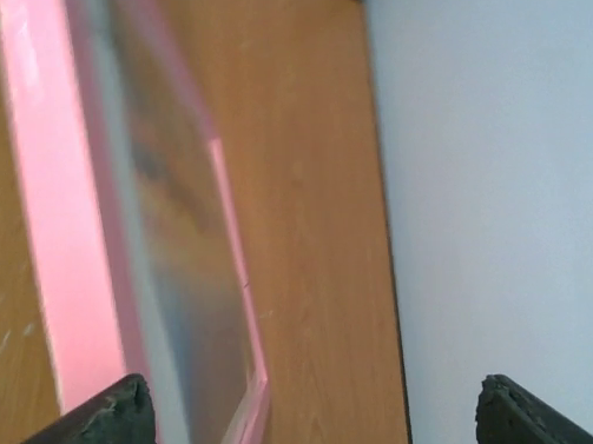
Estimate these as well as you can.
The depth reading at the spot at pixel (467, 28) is 29.8 in.
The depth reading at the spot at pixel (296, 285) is 24.9 in.
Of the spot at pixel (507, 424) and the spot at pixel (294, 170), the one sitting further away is the spot at pixel (294, 170).
